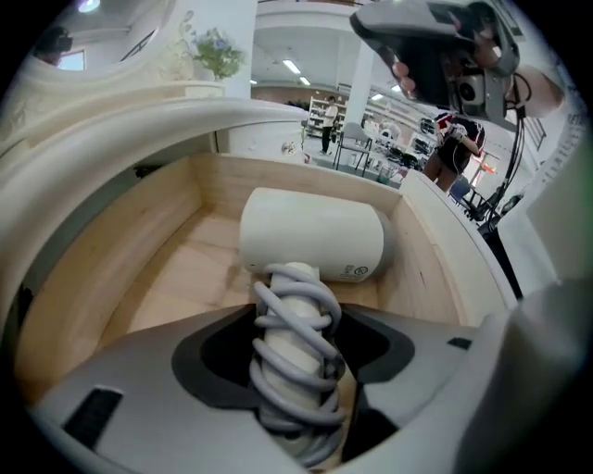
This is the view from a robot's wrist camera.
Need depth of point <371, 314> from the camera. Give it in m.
0.063

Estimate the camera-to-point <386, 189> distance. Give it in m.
0.128

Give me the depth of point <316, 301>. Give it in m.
0.076

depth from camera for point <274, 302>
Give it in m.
0.068

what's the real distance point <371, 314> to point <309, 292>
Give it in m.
0.035

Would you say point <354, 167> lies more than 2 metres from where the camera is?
yes

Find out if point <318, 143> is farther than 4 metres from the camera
no

